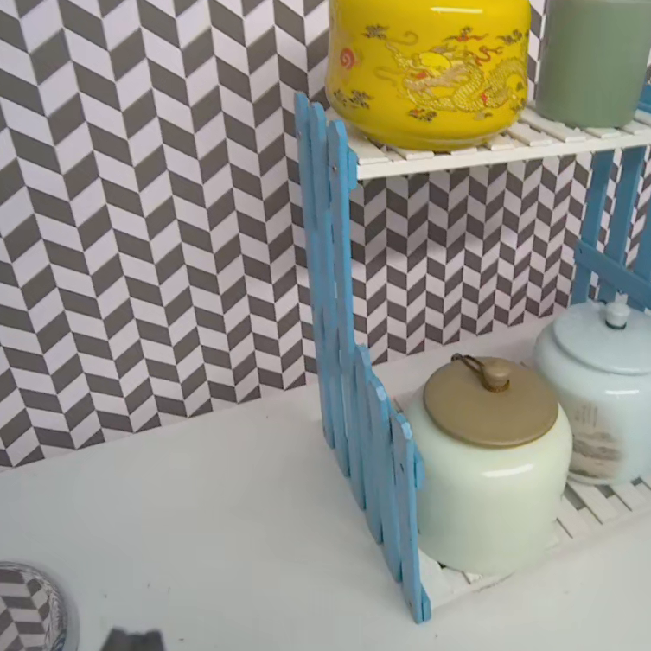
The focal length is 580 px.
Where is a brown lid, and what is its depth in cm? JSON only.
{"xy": [493, 405], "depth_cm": 41.5}
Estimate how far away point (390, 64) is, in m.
0.332
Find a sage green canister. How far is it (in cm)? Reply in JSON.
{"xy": [602, 2], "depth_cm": 40.3}
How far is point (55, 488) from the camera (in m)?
0.492
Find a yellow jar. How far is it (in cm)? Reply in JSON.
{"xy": [429, 15], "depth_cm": 32.1}
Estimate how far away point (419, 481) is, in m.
0.346
